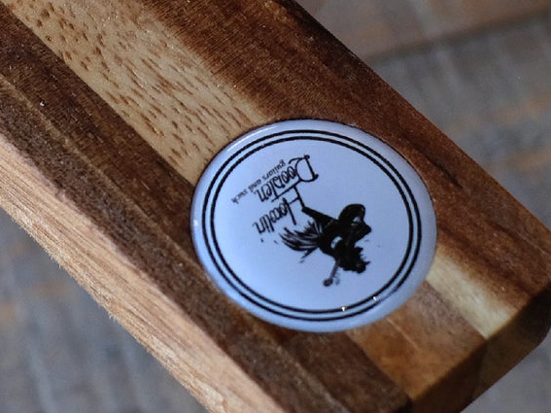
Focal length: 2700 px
Question: Teleop here, how wide is the round logo medallion near column 315, row 224 so I can set the jaws?
Answer: My estimate is 2.6 centimeters.

Question: What distance separates the round logo medallion near column 315, row 224 from the camera?
Answer: Close to 29.7 centimeters.

